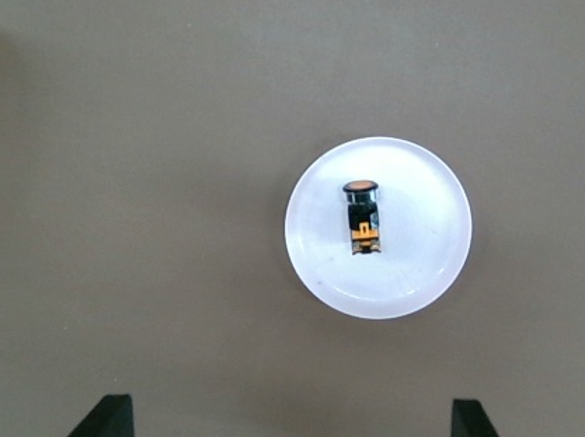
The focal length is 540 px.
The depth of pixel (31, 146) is 57.5 cm.
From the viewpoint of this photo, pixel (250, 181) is 55.9 cm away.
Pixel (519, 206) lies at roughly 53.4 cm from the camera.
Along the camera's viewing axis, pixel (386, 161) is 53.5 cm out.
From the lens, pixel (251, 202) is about 56.2 cm away.
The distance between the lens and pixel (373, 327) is 57.3 cm.
